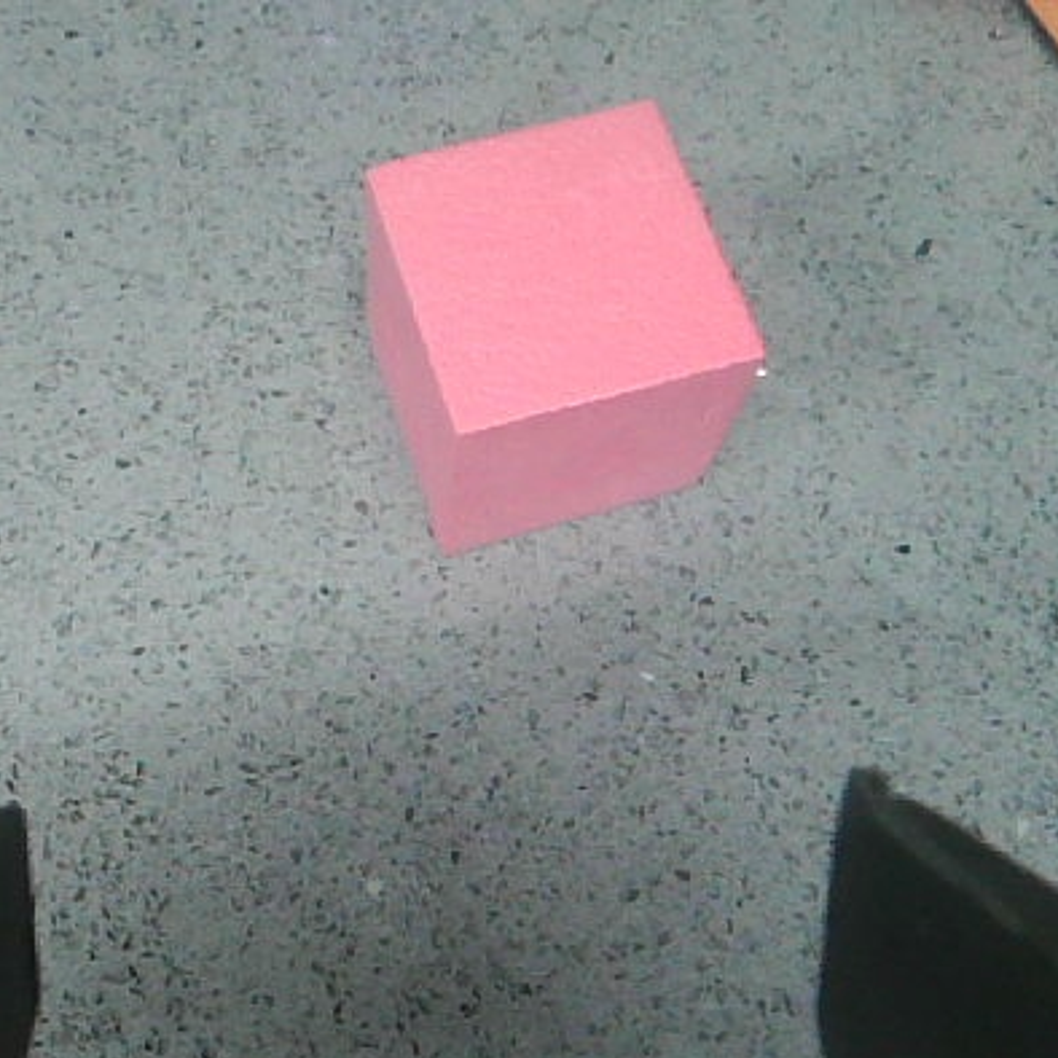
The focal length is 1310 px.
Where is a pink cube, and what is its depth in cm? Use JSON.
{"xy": [567, 342], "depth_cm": 23.8}
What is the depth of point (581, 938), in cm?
25.8
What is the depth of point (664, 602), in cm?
28.2
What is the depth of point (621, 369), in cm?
23.6
